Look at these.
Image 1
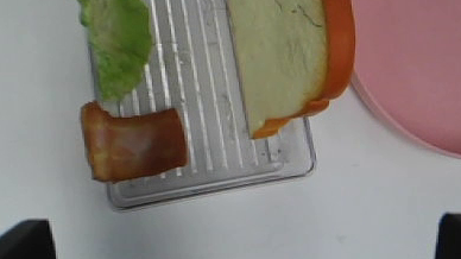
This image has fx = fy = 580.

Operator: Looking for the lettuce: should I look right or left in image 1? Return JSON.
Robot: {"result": "left"}
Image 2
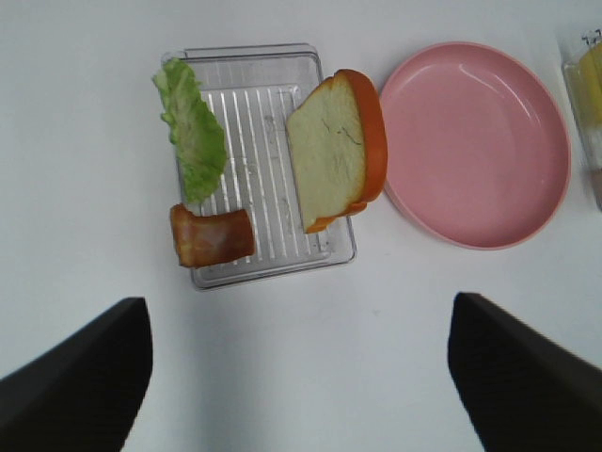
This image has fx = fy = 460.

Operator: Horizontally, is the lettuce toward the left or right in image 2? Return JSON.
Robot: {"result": "left"}
